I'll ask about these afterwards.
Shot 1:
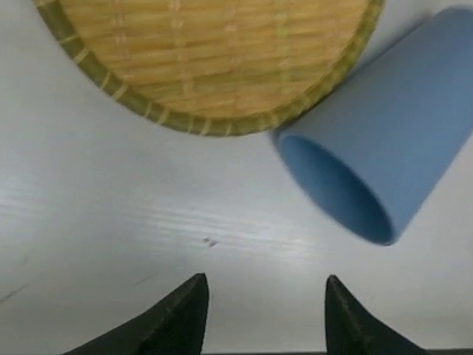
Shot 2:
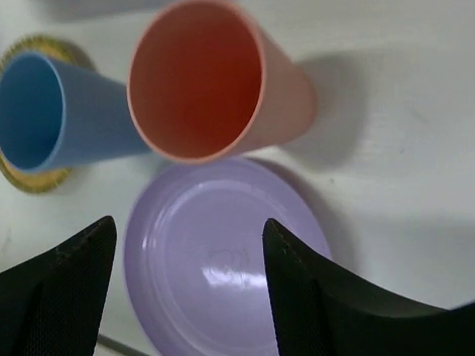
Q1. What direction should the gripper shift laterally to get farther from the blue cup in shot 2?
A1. right

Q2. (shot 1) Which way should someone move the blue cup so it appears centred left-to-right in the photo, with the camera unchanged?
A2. left

